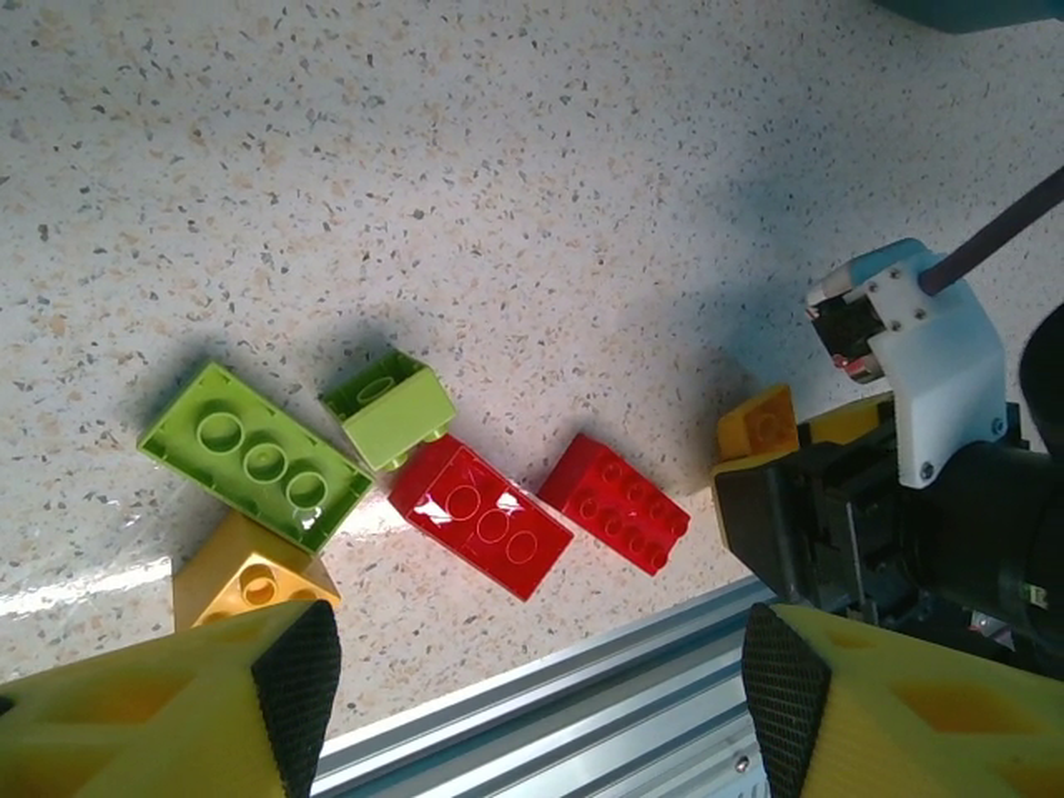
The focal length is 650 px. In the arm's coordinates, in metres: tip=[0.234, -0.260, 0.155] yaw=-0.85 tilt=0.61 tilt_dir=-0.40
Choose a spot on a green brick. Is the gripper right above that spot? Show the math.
Green brick: at (220, 436)
Going straight down, the gripper lands at: (321, 428)
Gap right in the picture ≈ -0.028 m
Gap up in the picture ≈ 0.001 m
Picture right, in the arm's axes = (cos(yaw), sin(yaw)) = (cos(-0.85), sin(-0.85)) = (0.660, -0.751)
Picture up, in the arm's axes = (-sin(yaw), cos(yaw)) = (0.751, 0.660)
Move = gap right · picture right + gap up · picture up = -0.028 · (0.660, -0.751) + 0.001 · (0.751, 0.660) = (-0.018, 0.022) m
New position = tip + move = (0.234, -0.260) + (-0.018, 0.022) = (0.216, -0.238) m
Distance to move = √((-0.018)² + 0.022²) = 0.028 m
Lined up (within 0.02 m)? 0.028 ≥ 0.02, so no
